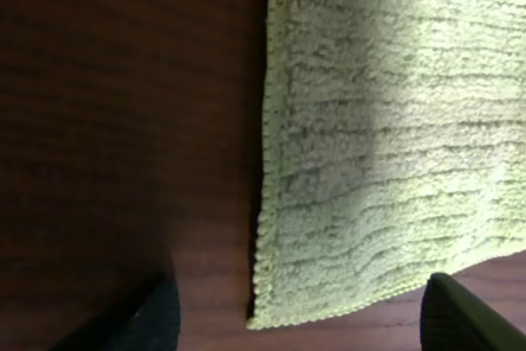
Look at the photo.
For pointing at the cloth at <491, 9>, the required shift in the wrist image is up.
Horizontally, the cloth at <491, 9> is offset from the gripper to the right.
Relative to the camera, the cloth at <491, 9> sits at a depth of 13.5 centimetres.
